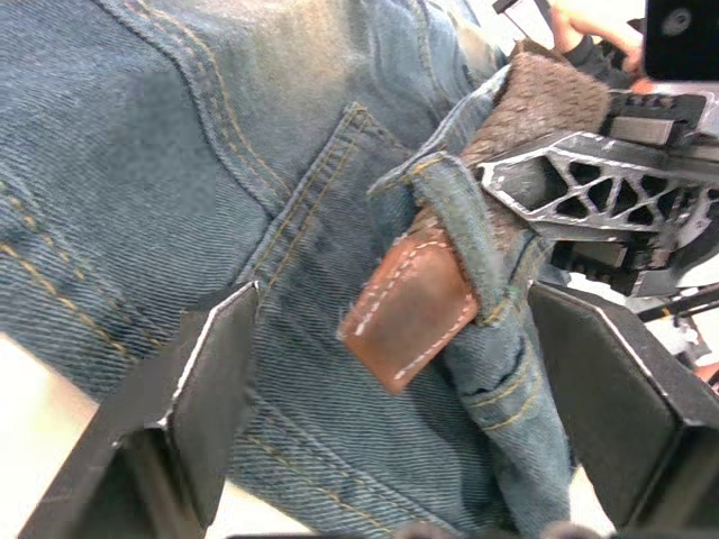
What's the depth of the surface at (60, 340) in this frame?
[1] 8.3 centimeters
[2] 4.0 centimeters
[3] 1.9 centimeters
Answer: [1] 8.3 centimeters
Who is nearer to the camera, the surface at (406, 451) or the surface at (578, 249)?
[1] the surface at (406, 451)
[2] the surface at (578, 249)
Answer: [1] the surface at (406, 451)
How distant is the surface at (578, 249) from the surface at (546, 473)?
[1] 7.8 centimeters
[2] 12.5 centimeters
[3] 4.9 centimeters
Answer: [1] 7.8 centimeters
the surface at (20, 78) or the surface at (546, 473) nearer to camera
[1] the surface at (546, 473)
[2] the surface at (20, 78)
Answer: [2] the surface at (20, 78)
